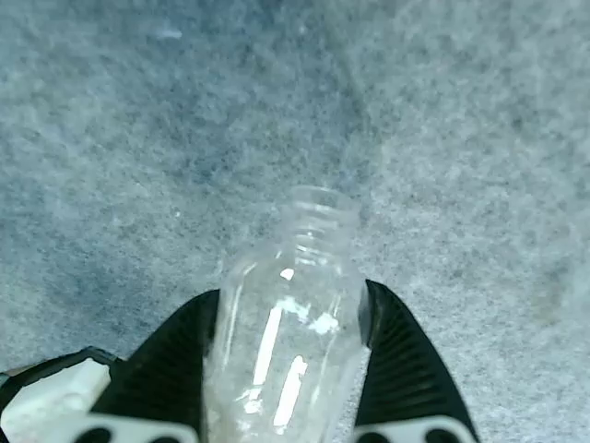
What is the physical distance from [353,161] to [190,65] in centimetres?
5.7

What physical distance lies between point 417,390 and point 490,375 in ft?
0.33

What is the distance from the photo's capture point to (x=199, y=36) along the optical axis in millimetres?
119

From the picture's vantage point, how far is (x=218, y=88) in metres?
0.12

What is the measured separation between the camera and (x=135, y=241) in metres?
0.15

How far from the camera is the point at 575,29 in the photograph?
10.9 cm

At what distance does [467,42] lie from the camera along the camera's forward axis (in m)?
0.11

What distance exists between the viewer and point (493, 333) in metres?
0.16

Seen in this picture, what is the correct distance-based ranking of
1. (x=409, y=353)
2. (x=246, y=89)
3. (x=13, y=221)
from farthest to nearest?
(x=13, y=221), (x=246, y=89), (x=409, y=353)

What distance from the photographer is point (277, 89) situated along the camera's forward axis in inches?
4.85

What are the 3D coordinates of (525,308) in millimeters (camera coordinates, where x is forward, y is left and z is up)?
(152, -80, -32)

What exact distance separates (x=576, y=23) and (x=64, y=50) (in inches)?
5.65

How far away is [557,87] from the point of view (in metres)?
0.12

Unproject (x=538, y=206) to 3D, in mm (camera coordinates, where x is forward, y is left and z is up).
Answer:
(133, -74, 5)

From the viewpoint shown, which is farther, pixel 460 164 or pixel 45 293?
pixel 45 293

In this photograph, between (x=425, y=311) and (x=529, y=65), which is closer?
(x=529, y=65)

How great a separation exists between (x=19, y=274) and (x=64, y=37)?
0.317 ft

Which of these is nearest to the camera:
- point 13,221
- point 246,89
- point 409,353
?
point 409,353

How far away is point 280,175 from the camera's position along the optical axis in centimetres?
13.6

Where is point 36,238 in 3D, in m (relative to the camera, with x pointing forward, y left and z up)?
(0.156, 0.101, -0.006)

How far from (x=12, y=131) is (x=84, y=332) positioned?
0.09m

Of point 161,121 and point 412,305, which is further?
point 412,305
